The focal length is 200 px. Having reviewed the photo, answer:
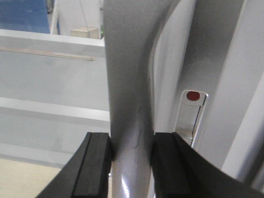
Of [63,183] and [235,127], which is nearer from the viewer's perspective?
[63,183]

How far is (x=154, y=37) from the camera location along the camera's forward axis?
0.070 meters

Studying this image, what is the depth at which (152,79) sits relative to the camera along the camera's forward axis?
8.5cm

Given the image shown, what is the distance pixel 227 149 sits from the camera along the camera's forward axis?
22.9cm

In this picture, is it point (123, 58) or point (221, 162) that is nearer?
point (123, 58)

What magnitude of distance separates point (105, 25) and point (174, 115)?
0.175 metres

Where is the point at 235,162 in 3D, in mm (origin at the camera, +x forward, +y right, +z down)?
(240, 122, 83)

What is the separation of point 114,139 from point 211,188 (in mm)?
50

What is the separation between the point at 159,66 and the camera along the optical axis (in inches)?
8.93

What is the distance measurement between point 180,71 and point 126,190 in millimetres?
132

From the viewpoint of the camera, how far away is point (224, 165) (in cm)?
24.1

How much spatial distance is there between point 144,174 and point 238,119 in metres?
0.149

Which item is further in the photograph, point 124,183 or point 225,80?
point 225,80

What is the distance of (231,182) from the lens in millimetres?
67

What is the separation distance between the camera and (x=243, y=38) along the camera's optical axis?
0.188 meters

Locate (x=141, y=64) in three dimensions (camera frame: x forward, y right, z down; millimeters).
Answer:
(77, 4, -10)

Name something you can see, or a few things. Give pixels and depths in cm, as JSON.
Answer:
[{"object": "curved grey handle", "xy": [128, 82], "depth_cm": 8.3}]

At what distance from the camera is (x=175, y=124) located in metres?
0.232
